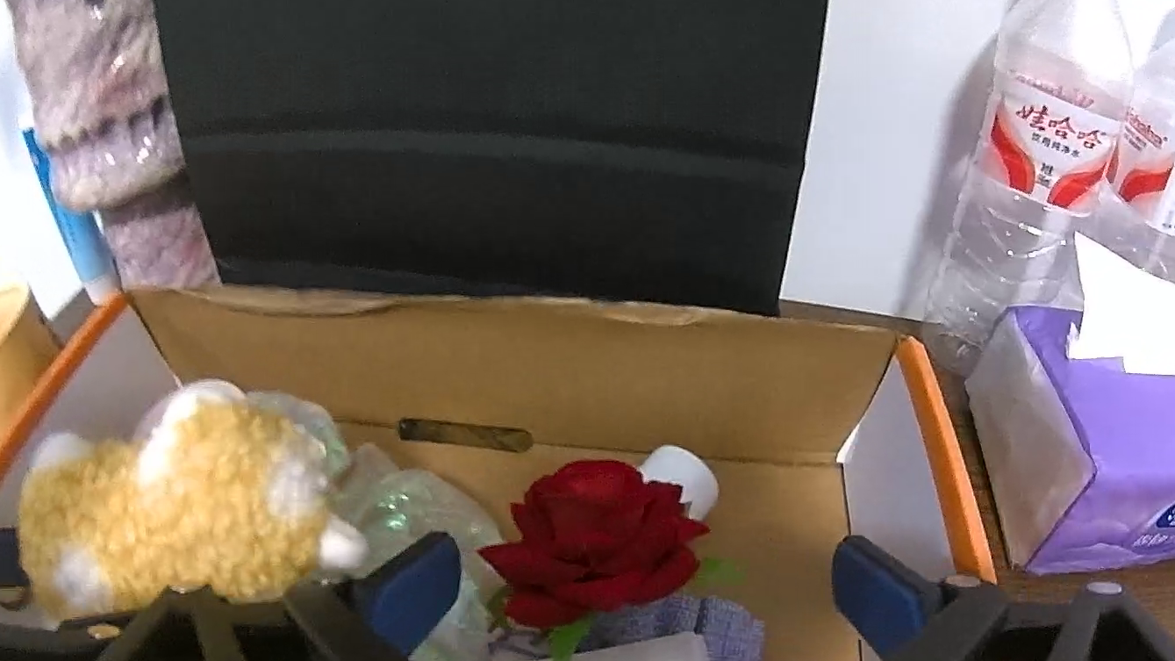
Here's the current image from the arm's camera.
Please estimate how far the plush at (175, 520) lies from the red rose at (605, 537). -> 10.7 centimeters
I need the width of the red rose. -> 5.1 centimeters
